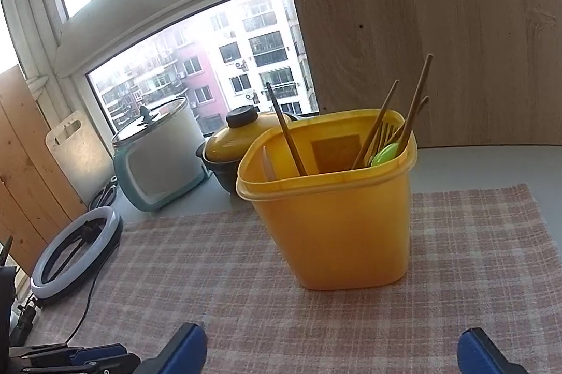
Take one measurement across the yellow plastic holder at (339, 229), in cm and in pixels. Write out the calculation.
Actual size ≈ 17.3 cm
Edge pixels: (322, 115), (335, 289)
Size in pixels = √((335 - 322)² + (289 - 115)²) = 174 px
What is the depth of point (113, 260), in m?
0.452
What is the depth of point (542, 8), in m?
0.301
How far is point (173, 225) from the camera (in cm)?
48.2
